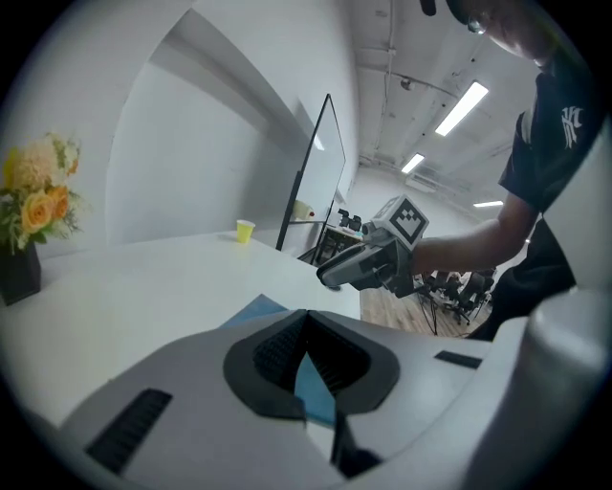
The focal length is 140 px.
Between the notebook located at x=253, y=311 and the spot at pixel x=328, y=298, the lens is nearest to the notebook located at x=253, y=311.
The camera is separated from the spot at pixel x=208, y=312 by 202 mm.
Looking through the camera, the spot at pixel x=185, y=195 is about 505 mm away.
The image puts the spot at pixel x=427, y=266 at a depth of 199 mm.
